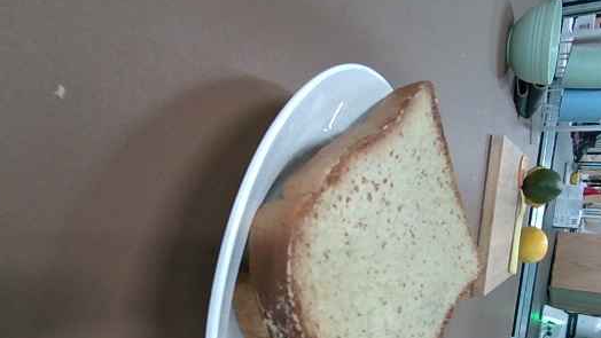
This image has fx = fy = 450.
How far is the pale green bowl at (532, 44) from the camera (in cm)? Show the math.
True size: about 10.4 cm
Edge pixels: (528, 81), (538, 5)
Size in pixels = sqrt((538 - 528)^2 + (81 - 5)^2) = 77 px
Depth = focal length * true size / size in pixels = 450 * 10.4 / 77 = 60.8 cm
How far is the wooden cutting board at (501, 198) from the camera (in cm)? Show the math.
True size: about 23.5 cm
Edge pixels: (491, 290), (508, 139)
Size in pixels = sqrt((508 - 491)^2 + (290 - 139)^2) = 152 px
Depth = focal length * true size / size in pixels = 450 * 23.5 / 152 = 69.6 cm
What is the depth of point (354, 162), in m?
0.17
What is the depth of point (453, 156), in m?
0.47
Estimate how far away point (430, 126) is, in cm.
20.8
